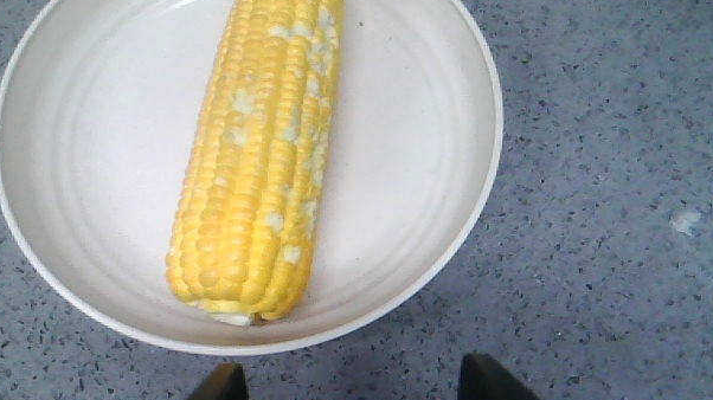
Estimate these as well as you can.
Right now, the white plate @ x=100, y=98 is 18.9 cm from the gripper tips.
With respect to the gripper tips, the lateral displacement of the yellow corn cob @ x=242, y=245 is 3.3 cm to the left.
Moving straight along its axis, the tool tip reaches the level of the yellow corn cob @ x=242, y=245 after 6.7 cm.
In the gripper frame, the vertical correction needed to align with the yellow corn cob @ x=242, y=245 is 0.8 cm up.
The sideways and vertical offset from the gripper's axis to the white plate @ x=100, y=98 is 10.3 cm to the left and 4.1 cm up.
